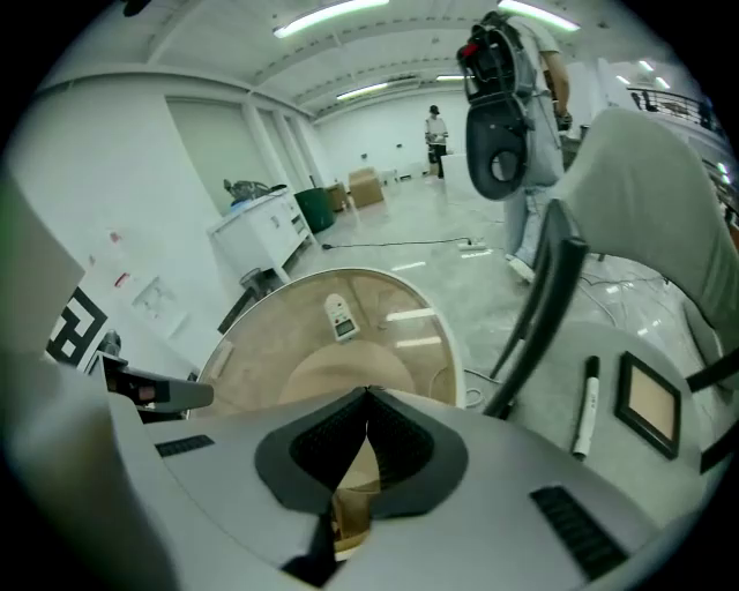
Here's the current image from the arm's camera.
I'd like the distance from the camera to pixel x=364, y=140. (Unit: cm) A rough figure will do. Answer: That's 387 cm.
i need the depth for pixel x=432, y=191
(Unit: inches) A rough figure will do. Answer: I'd say 106 in.
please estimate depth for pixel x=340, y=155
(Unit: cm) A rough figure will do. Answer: Pixel x=340, y=155 sits about 414 cm away.
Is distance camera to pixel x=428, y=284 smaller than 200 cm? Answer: yes
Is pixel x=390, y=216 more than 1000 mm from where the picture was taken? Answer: yes
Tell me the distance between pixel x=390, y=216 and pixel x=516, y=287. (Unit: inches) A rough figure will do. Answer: ~71 in
